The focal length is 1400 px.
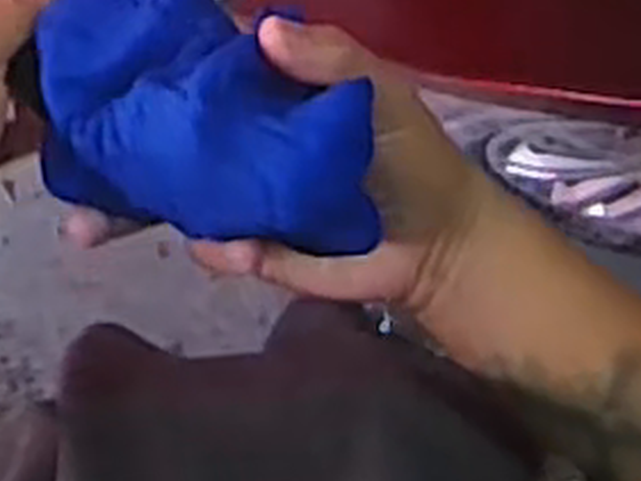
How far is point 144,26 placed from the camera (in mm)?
513

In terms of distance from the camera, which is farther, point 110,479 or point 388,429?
point 388,429

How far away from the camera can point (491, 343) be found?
0.57 metres

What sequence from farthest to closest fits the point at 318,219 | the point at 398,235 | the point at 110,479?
1. the point at 398,235
2. the point at 318,219
3. the point at 110,479

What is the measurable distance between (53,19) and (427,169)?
154mm

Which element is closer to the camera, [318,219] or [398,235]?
[318,219]

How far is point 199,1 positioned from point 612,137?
2.637ft

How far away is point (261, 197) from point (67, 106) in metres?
0.08

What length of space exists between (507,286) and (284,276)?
0.295ft

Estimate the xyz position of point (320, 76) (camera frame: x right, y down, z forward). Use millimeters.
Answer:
(0, -58, 494)

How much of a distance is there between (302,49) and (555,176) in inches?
40.43

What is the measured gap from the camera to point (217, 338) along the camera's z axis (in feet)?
5.21

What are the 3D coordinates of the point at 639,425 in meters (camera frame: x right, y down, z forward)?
(0.120, 0.069, 0.540)

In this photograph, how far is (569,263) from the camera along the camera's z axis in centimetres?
55.4

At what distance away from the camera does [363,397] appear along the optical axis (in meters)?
0.54

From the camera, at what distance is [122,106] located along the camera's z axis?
496 mm

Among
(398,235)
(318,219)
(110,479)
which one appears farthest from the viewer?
(398,235)

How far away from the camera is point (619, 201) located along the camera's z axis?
1538 millimetres

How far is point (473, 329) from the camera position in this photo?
1.871 feet

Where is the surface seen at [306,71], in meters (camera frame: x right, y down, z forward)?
(-0.005, -0.059, 0.493)

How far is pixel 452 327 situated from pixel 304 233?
99mm

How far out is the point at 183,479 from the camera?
0.44 metres
